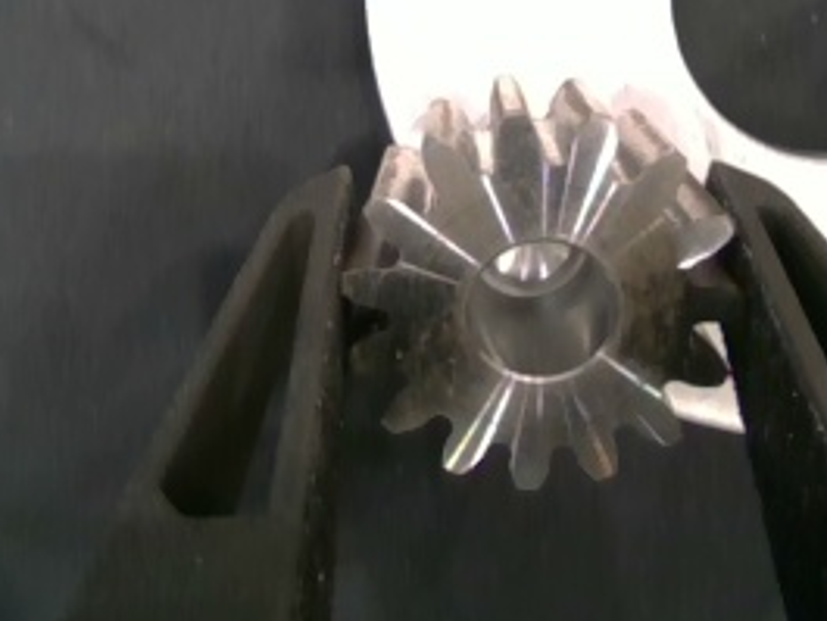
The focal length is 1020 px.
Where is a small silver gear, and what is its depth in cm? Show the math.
Position in the image: (541, 220)
Edge pixels: (485, 454), (581, 89)
Apparent span = √((581 − 485)² + (454 − 89)²) = 377 px
True span ≈ 4.2 cm
Distance from the camera = focal length × true span / apparent span = 1020 × 4.2 / 377 = 11.4 cm
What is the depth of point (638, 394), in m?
0.107
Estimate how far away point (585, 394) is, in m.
0.107
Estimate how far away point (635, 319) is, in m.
0.106
